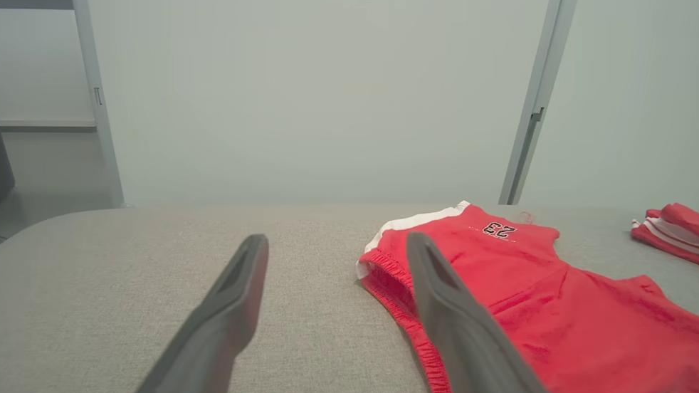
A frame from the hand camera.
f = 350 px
Question: Could you check which is nearer to the camera, the point at <418, 248> or the point at <280, 327>?
[1] the point at <418, 248> [2] the point at <280, 327>
Answer: 1

Question: Depth comparison between the point at <586, 180> and the point at <120, 379>: which is farther?
[1] the point at <586, 180> [2] the point at <120, 379>
Answer: 1

Question: Depth to the point at <404, 85>, please.
[1] 38.7 cm [2] 81.5 cm
Answer: 2

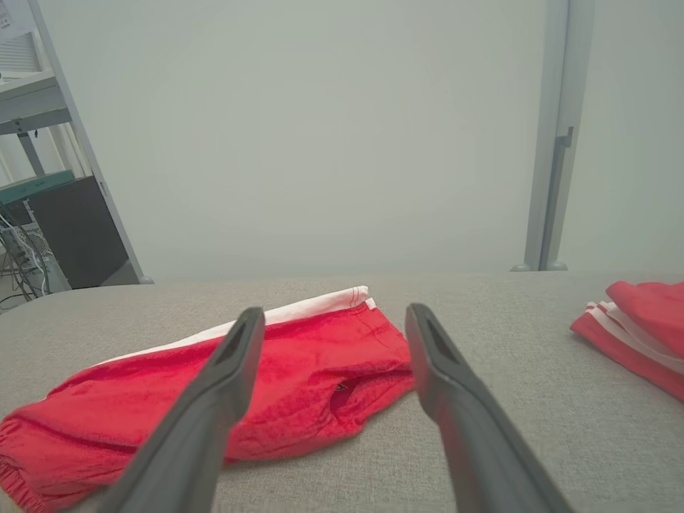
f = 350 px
Question: Could you check which is nearer to the camera, the point at <147, 392> or the point at <158, 211>?
[1] the point at <158, 211> [2] the point at <147, 392>
Answer: 2

Question: Depth comparison between the point at <446, 293> and the point at <229, 42>: which is farther?
[1] the point at <446, 293> [2] the point at <229, 42>
Answer: 2

Question: Depth to the point at <477, 146>, please.
[1] 167.9 cm [2] 68.7 cm [3] 43.9 cm [4] 107.4 cm
Answer: 2

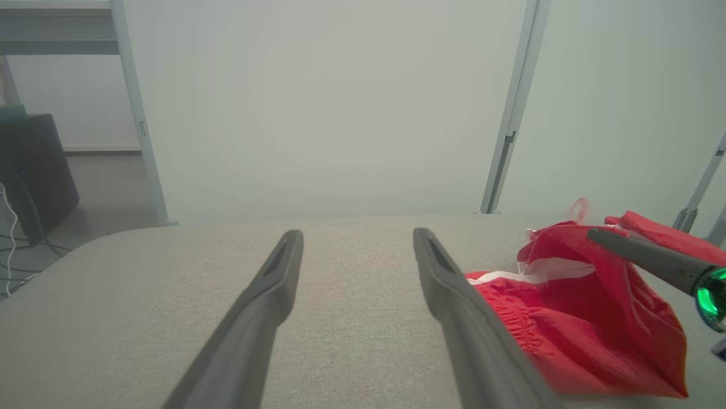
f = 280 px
Question: Could you check which is nearer to the camera, the point at <90, 187> or the point at <109, 156>?
[1] the point at <109, 156> [2] the point at <90, 187>
Answer: 2

Question: Depth comparison between the point at <458, 180> and the point at <149, 125>: which is farther?
[1] the point at <149, 125> [2] the point at <458, 180>
Answer: 2

Question: Depth to the point at <92, 74>, please.
[1] 536.6 cm [2] 121.8 cm [3] 199.7 cm [4] 327.3 cm
Answer: 3

